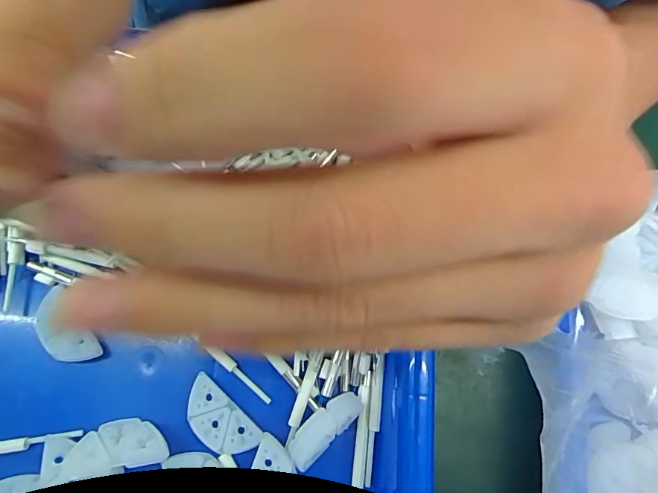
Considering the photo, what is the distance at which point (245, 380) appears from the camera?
195 millimetres

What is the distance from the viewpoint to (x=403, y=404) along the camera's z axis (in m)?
0.179

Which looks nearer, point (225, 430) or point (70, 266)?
point (225, 430)

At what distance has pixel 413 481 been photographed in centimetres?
16.5

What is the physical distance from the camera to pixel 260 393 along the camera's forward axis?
0.194 m

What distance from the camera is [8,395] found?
0.636 feet

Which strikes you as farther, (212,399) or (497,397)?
(497,397)

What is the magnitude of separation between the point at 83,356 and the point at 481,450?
196mm

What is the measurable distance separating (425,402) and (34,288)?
0.644ft

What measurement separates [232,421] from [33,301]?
4.74 inches

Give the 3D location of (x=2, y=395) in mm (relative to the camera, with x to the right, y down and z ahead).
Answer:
(-150, 68, 193)

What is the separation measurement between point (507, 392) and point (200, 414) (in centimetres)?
14.9

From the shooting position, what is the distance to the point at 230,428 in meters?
0.184

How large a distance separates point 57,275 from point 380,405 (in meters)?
0.162

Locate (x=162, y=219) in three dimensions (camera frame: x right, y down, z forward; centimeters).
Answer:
(-2.6, -0.4, 6.7)

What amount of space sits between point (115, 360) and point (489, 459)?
18.7 centimetres

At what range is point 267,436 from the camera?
0.593 feet

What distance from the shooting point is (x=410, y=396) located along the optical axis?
177mm

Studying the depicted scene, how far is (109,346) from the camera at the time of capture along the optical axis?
202 millimetres

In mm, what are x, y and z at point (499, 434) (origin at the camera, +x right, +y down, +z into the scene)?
(84, 92, 217)
